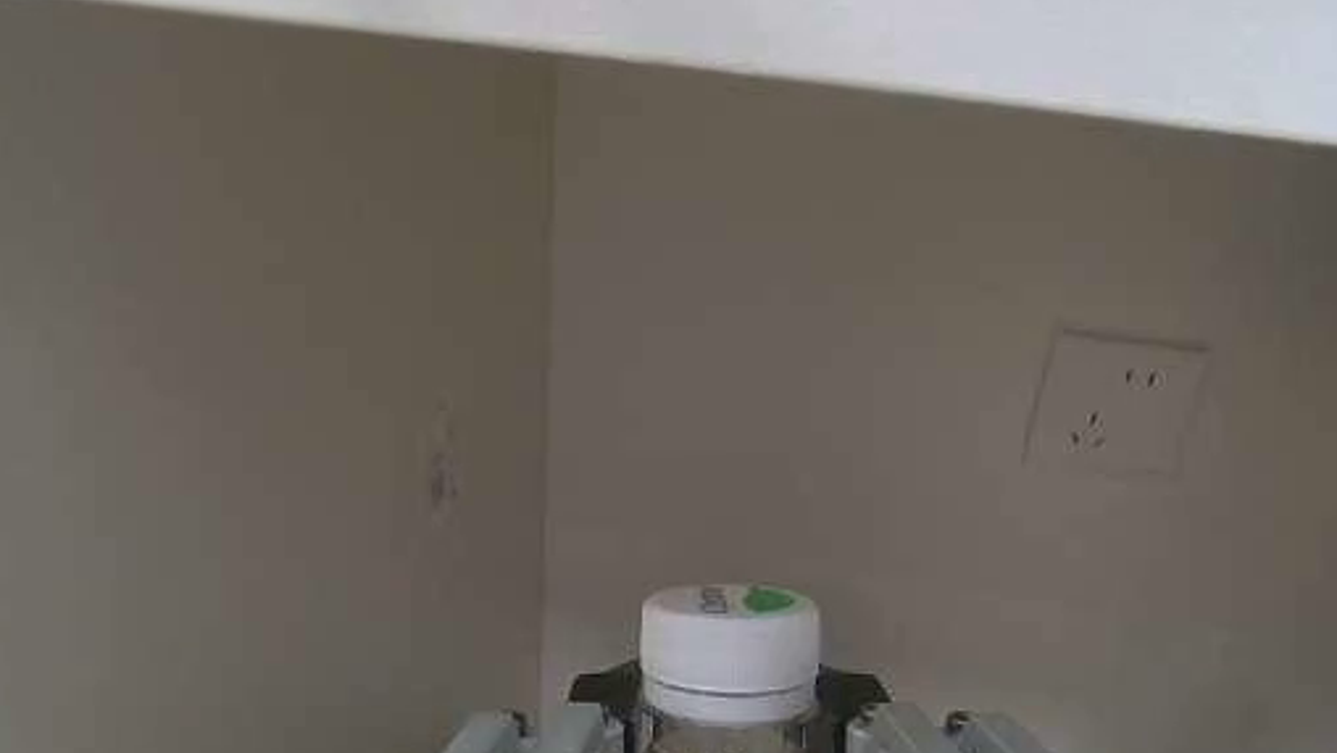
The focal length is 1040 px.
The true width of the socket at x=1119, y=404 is 8.6 cm.
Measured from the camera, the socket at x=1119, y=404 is 55.6 cm away.
